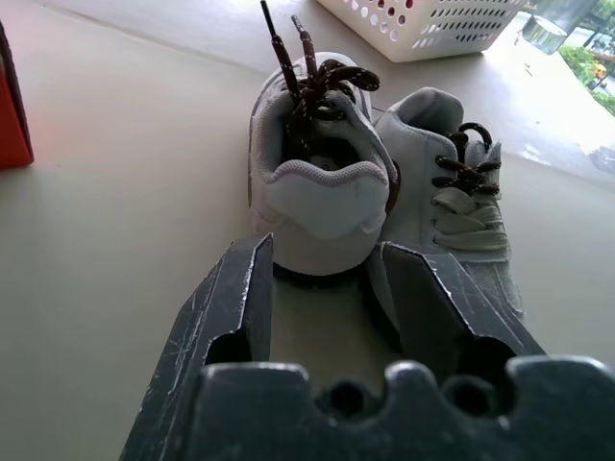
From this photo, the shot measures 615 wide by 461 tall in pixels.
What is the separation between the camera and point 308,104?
6.11 inches

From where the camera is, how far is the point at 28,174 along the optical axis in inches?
6.51

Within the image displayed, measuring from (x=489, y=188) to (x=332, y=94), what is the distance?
88mm

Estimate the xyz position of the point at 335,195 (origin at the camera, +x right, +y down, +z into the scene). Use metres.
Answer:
(0.012, -0.012, 0.136)

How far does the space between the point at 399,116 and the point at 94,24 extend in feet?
0.690

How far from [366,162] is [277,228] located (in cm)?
4.3

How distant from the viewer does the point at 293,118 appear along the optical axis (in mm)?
157

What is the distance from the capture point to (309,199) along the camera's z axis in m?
0.135

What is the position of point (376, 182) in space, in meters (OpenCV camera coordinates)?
(0.027, -0.017, 0.138)

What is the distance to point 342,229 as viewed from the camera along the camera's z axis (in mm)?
148

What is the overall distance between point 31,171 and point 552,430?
0.656 feet

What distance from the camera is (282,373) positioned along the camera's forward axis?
5.9 cm

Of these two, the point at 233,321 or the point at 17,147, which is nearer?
the point at 233,321

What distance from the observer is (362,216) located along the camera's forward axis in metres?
0.146

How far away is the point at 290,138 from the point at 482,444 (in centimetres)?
13.5

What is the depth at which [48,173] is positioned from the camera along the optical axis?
16.9 cm

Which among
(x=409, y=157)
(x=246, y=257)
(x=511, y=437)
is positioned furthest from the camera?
(x=409, y=157)

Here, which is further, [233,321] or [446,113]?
[446,113]

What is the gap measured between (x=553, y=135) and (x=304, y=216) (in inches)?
15.97

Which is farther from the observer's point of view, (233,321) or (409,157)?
(409,157)

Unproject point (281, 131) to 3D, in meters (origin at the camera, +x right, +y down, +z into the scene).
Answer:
(-0.009, -0.042, 0.162)

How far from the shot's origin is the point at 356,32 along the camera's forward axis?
0.388 m

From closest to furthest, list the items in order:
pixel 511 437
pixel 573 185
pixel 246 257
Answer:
pixel 511 437
pixel 246 257
pixel 573 185
